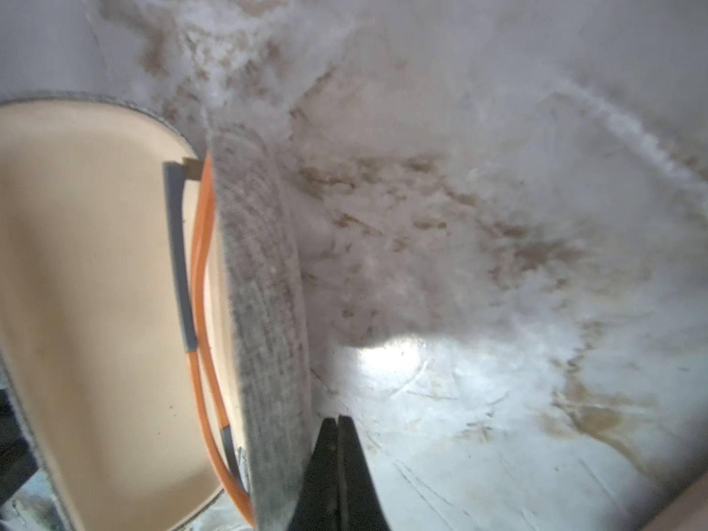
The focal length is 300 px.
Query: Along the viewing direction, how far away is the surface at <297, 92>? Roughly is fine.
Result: Approx. 9cm.
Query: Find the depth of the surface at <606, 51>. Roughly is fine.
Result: Approx. 7cm.
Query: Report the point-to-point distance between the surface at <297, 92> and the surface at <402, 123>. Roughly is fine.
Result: Approx. 3cm.
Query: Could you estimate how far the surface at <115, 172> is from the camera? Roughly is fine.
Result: Approx. 8cm.
